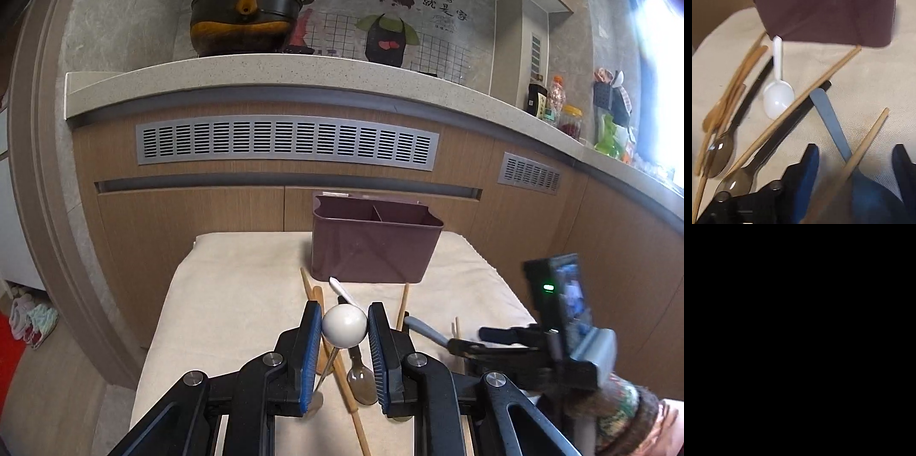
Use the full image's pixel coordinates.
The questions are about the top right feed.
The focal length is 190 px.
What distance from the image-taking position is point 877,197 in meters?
0.116

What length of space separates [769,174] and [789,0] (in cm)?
18.2

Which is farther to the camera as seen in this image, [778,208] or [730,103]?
[730,103]

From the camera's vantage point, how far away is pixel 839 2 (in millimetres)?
170

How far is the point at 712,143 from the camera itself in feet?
0.621

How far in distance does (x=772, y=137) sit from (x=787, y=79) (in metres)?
0.072

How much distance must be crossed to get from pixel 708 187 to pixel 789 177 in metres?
0.121

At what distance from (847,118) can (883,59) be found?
0.083 meters

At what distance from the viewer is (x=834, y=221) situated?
117 millimetres

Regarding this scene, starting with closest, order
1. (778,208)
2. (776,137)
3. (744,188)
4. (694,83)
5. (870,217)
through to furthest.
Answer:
(778,208), (870,217), (744,188), (776,137), (694,83)

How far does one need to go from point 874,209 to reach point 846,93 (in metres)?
0.106

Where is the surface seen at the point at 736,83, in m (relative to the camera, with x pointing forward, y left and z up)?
(0.228, 0.087, 0.033)

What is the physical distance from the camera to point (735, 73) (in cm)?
23.4

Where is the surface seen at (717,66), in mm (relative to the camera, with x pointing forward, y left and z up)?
(280, 145, 68)

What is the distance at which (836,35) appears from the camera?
8.27 inches

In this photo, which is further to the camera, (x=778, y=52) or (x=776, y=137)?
(x=778, y=52)

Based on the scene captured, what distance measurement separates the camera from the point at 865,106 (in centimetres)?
16.1

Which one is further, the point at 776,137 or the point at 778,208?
the point at 776,137

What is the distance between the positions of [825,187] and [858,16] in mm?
167

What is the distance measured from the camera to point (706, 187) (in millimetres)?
164

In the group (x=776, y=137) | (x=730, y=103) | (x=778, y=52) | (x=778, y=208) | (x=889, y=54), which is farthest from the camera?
(x=778, y=52)

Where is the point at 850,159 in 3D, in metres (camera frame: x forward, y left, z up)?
(0.139, -0.034, -0.037)

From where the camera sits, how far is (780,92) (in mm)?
190
